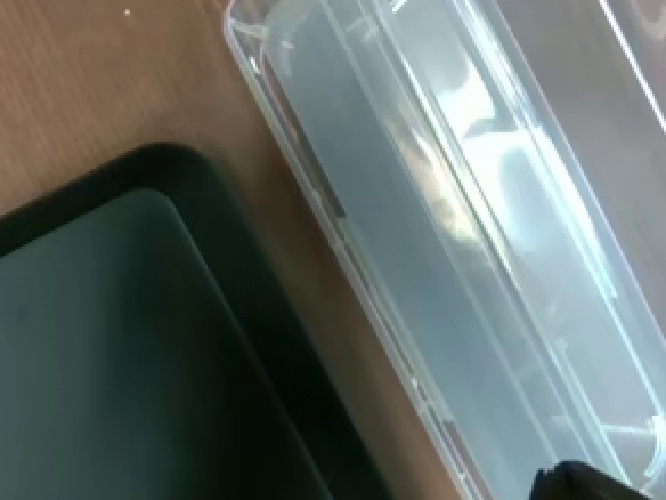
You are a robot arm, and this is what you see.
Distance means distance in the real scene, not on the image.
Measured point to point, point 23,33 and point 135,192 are 8 cm apart.
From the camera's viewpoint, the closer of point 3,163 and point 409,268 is point 3,163.
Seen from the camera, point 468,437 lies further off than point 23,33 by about 6 cm.
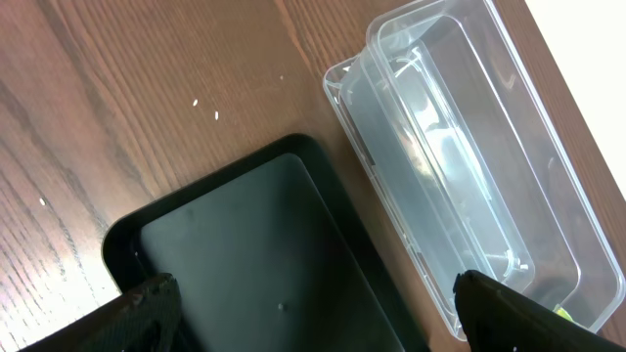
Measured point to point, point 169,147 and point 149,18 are 12 cm apart.
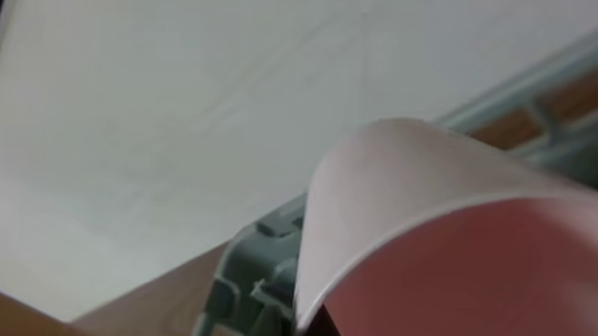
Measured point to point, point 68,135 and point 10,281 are 71 cm apart.
